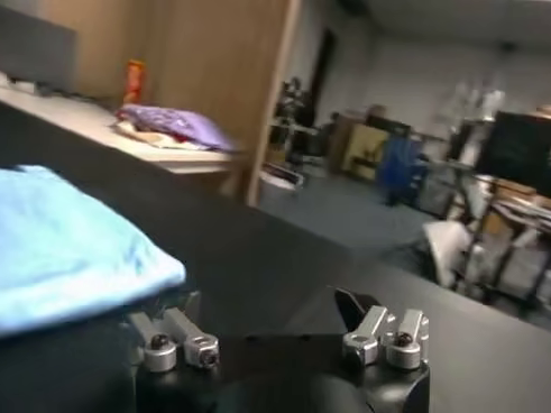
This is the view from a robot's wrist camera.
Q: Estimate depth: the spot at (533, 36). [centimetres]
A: 568.8
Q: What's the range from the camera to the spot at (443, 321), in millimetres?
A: 409
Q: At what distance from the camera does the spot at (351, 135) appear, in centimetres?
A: 569.2
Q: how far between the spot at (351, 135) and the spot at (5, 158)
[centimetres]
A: 550.7
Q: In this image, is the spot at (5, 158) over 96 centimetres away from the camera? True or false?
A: False
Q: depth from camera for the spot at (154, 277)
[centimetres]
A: 29.3
